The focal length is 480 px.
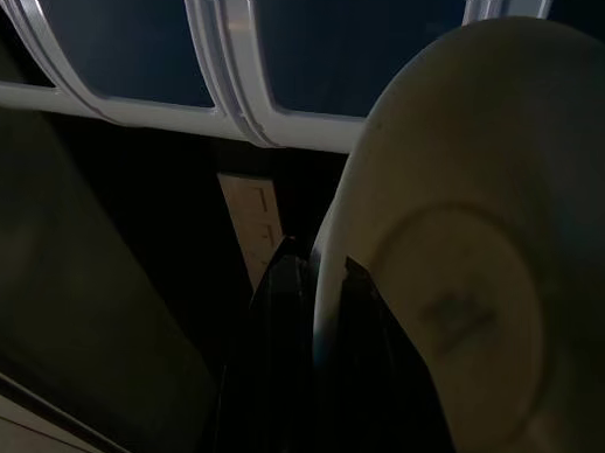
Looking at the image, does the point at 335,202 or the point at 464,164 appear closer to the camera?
the point at 335,202

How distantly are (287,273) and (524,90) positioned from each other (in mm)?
91

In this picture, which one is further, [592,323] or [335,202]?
[592,323]

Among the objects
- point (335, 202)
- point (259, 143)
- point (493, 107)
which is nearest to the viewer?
point (335, 202)

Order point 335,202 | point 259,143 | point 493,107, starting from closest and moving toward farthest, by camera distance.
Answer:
point 335,202, point 493,107, point 259,143

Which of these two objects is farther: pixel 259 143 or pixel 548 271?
pixel 259 143

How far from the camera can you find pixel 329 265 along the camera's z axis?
80 mm

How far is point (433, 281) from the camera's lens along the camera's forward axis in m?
0.14

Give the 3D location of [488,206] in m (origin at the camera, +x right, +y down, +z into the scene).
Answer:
(0.057, -0.007, 0.147)

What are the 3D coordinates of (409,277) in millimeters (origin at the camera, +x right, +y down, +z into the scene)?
(30, 14, 137)

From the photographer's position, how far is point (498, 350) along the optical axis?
5.94 inches

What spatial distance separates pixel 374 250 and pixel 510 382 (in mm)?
66

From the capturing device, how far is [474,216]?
0.478 feet

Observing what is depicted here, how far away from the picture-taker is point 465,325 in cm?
14.6

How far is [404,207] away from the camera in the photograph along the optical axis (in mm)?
132

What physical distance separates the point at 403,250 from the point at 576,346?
0.230 feet

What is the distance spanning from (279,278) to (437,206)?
0.07 m

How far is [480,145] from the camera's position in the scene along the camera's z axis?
0.14 meters

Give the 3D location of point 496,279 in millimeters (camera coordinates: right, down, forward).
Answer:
(60, 16, 151)

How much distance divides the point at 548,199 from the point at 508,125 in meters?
0.03

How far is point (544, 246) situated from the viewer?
15.4cm

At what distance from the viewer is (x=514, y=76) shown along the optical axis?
0.411ft

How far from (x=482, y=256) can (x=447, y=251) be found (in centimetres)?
1.4
